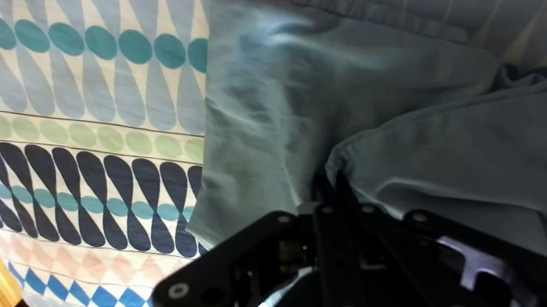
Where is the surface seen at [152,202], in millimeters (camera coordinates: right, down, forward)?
(-92, 35, 234)

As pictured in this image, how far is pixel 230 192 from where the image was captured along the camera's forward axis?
0.652 feet

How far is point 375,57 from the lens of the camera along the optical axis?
0.153m

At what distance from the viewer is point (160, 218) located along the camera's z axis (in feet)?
0.795

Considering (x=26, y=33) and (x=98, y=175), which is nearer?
(x=26, y=33)

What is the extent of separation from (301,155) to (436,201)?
0.075m

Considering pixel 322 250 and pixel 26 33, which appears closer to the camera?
pixel 322 250

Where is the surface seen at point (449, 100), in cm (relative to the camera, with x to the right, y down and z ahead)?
(8.7, -2.8, 15.7)

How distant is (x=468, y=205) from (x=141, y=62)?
0.192 metres

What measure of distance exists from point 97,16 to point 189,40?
0.050 m

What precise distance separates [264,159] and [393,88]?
0.266 ft

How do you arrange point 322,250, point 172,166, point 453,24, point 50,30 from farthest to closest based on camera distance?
1. point 172,166
2. point 50,30
3. point 453,24
4. point 322,250

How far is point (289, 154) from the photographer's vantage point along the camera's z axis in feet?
0.573

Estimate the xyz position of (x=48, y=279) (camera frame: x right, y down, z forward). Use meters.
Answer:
(-0.221, 0.121, 0.305)

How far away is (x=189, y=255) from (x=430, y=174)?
19.4 centimetres

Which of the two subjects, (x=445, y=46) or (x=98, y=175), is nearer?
(x=445, y=46)

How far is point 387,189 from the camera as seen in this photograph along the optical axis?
0.166 meters

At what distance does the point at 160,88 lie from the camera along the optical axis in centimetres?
18.3

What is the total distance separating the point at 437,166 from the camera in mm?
161

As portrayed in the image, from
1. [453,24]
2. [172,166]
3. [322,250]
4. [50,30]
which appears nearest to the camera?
[322,250]

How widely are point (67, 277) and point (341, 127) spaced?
11.67 inches

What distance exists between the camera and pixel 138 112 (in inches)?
7.64

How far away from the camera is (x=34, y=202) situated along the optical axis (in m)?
0.253
